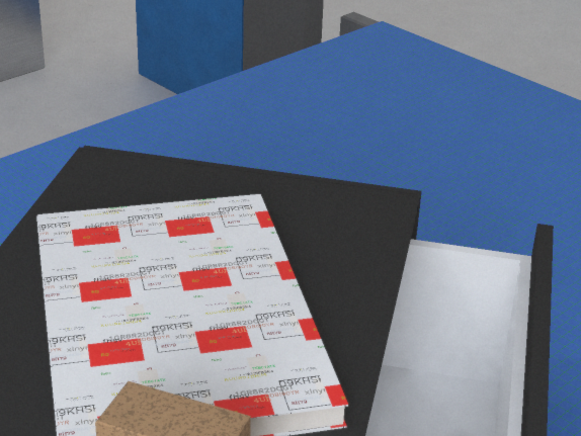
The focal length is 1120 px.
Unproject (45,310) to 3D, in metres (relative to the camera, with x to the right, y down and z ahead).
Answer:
(-0.156, 0.058, 0.713)

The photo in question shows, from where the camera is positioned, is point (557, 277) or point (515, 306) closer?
point (515, 306)

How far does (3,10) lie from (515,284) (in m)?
2.102

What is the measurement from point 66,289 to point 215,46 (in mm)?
1915

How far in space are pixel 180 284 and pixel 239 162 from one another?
1.716ft

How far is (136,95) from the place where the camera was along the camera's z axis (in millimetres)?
2738

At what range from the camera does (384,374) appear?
91.4cm

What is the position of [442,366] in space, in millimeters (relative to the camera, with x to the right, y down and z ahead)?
(124, 121, 913)

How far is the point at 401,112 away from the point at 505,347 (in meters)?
0.509

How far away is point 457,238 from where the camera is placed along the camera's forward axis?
111.0 centimetres

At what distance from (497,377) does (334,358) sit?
0.269 m

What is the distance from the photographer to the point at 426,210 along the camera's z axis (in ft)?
3.778

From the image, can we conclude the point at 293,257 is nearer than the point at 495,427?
Yes

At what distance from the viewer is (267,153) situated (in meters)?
1.245

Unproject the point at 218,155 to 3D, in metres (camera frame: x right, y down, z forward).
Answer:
(-0.080, -0.069, 1.237)

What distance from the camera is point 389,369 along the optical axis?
920 mm

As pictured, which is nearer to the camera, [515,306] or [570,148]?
[515,306]

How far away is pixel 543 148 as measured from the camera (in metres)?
1.276

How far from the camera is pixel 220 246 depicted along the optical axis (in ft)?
2.465

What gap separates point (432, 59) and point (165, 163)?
0.683 m

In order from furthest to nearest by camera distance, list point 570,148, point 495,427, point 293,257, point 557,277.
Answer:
point 570,148, point 557,277, point 495,427, point 293,257

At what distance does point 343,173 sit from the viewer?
47.71 inches

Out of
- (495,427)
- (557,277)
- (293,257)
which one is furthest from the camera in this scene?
(557,277)
